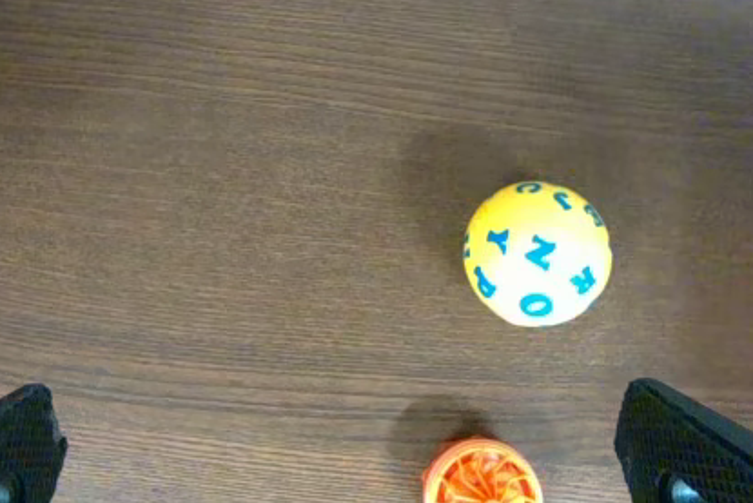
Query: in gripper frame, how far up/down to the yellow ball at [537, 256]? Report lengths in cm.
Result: Down: 5.4 centimetres.
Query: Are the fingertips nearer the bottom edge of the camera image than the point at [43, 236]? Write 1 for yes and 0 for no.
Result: 1.
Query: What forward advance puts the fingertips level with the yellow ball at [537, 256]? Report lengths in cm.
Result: 14.0 centimetres.
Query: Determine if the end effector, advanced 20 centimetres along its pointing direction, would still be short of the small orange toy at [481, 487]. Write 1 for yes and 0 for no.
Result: 0
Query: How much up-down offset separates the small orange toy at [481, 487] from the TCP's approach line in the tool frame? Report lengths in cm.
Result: Down: 15.2 centimetres.
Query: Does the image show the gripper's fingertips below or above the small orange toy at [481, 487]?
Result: Above.
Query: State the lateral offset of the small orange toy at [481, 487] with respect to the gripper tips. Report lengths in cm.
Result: Right: 6.1 centimetres.
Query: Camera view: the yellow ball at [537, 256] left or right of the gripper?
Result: Right.
